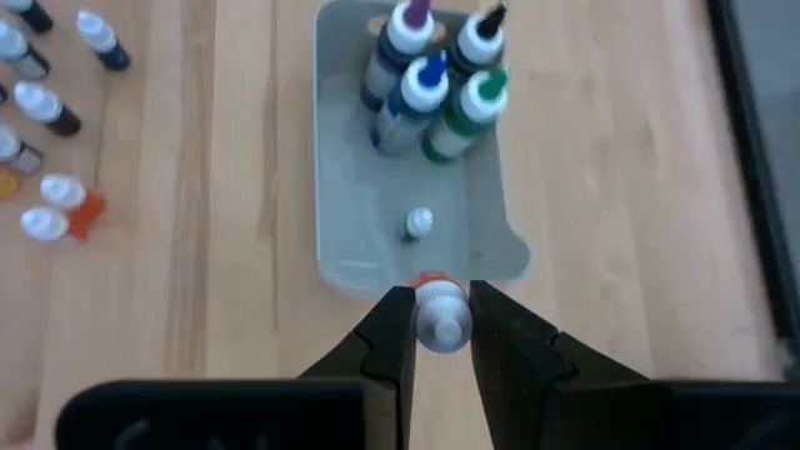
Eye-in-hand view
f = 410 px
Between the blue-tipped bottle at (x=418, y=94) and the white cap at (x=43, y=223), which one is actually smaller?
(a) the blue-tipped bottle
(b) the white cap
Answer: (b)
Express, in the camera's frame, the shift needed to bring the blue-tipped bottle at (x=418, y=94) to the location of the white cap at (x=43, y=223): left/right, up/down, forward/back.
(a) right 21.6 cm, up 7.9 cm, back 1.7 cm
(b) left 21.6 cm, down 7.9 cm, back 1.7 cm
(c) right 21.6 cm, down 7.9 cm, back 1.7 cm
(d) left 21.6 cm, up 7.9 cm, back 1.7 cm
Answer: (b)
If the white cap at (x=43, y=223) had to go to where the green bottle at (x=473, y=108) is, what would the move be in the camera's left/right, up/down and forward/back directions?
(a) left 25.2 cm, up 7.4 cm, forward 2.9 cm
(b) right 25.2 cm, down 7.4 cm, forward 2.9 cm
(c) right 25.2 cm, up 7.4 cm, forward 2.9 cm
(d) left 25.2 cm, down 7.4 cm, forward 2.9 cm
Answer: (c)
